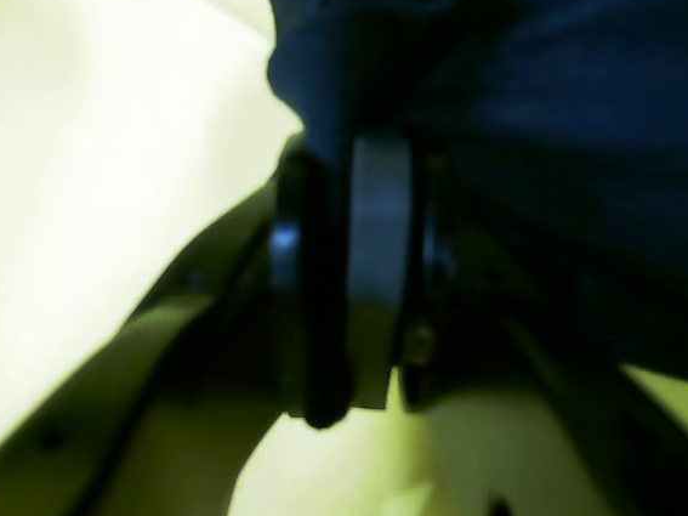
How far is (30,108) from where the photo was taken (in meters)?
0.15

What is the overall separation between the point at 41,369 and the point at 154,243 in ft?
0.12

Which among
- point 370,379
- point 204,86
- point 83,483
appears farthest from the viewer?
point 204,86

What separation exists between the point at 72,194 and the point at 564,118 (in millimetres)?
104

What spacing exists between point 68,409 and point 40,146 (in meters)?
0.10

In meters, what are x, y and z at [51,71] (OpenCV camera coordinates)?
(-0.066, -0.042, 0.147)

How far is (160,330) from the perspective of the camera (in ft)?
0.26

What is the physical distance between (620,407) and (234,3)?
0.383 feet

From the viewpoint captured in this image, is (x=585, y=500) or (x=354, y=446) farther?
(x=354, y=446)

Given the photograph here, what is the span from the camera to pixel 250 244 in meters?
0.09

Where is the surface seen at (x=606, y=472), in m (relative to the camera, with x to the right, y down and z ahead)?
(0.023, 0.019, 0.059)

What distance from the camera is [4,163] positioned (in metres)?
0.15

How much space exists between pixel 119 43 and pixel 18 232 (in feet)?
0.16

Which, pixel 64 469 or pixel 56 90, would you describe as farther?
pixel 56 90

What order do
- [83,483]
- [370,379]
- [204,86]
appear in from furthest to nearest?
[204,86] → [370,379] → [83,483]

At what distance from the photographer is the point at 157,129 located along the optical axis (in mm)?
143

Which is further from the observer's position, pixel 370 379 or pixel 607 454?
pixel 370 379

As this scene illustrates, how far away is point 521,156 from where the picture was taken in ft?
0.40

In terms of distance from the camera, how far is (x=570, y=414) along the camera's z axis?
66 mm

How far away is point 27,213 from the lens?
14.6cm

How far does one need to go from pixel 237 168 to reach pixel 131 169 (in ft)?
0.08

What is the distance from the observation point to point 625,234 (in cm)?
12.0

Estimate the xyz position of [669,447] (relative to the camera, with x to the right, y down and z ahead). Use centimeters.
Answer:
(3.1, 1.8, 6.3)
